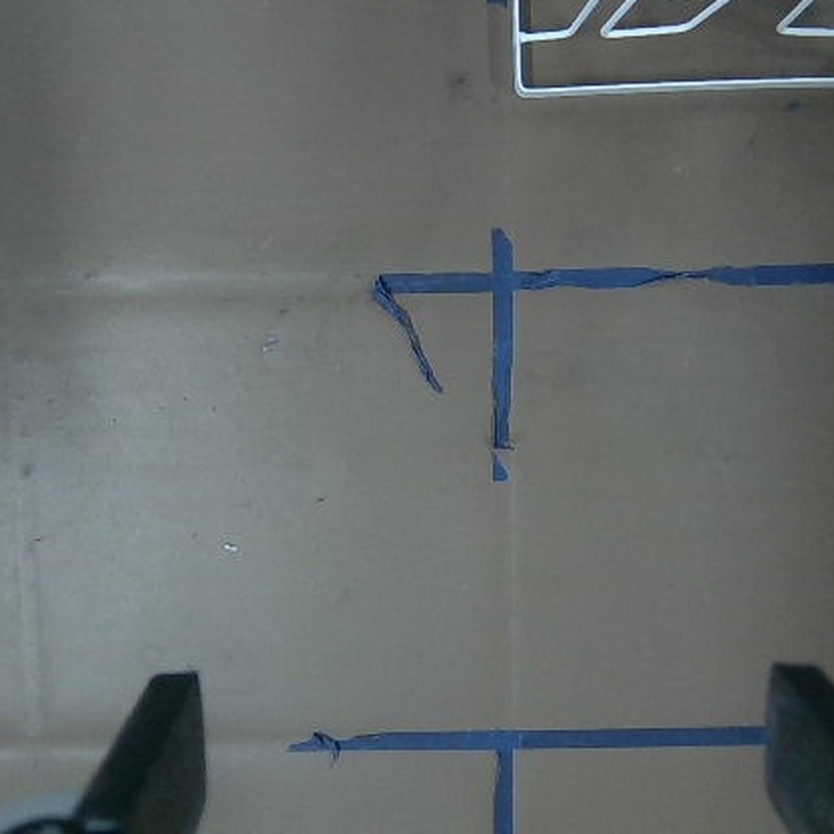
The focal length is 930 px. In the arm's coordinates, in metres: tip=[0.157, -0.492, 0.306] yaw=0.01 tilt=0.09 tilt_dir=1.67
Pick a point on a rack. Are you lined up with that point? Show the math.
Rack: at (749, 14)
Going straight down, the gripper lands at: (442, 454)
Error right in the picture ~ 0.153 m
Error up in the picture ~ 0.213 m
Picture right, in the arm's axes = (cos(yaw), sin(yaw)) = (cos(0.01), sin(0.01)) = (1.000, 0.010)
Picture up, in the arm's axes = (-sin(yaw), cos(yaw)) = (-0.010, 1.000)
Move = error right * picture right + error up * picture up = 0.153 * (1.000, 0.010) + 0.213 * (-0.010, 1.000) = (0.151, 0.215) m
New position = tip + move = (0.157, -0.492) + (0.151, 0.215) = (0.308, -0.277) m
Length of the move = sqrt(0.151**2 + 0.215**2) = 0.263 m
Lined up (within 0.02 m)? 0.263 >= 0.02, so no
